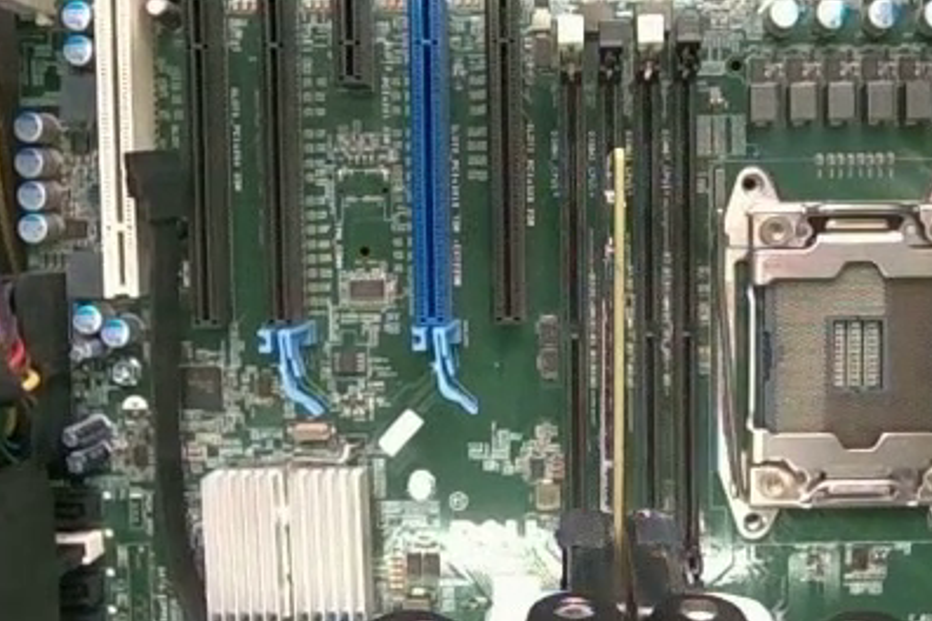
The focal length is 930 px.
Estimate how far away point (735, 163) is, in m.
0.255
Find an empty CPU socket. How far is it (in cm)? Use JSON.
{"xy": [857, 361], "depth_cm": 25.5}
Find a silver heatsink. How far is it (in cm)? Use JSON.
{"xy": [285, 542], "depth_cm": 25.6}
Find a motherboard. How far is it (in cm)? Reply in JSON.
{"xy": [408, 459], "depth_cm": 26.1}
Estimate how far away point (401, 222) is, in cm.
25.7
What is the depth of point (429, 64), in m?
0.247
